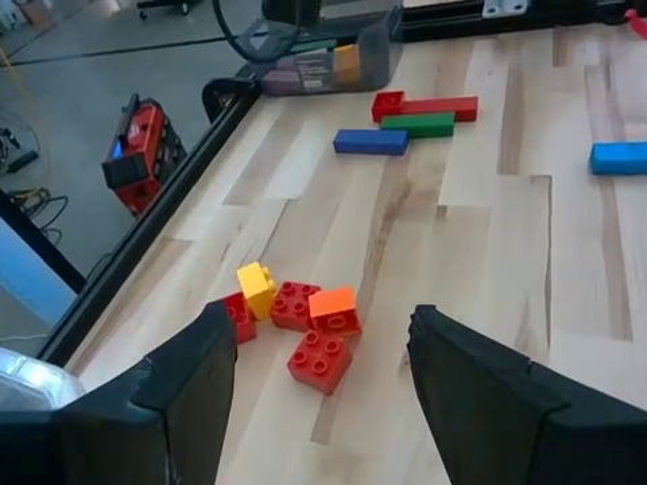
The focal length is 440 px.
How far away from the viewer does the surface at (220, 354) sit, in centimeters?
Around 8.5 centimeters.
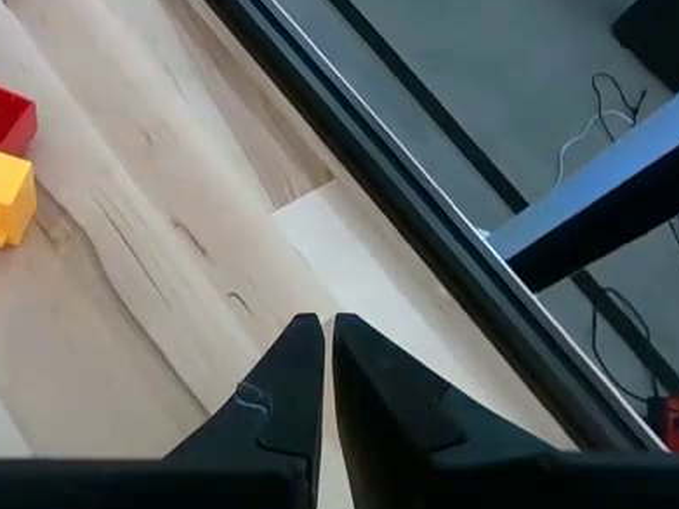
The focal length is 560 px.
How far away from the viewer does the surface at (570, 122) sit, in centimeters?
Around 186.2 centimeters.
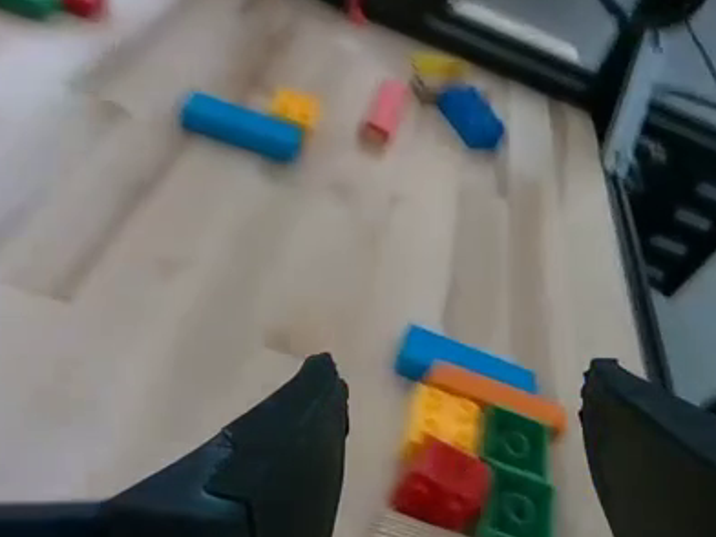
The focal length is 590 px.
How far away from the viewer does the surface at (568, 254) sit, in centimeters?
Around 42.6 centimeters.
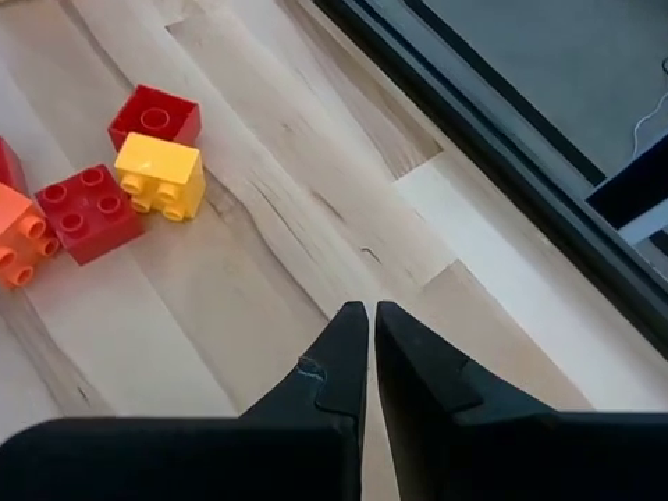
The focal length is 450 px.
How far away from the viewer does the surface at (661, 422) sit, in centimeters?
Around 3.6 centimeters.
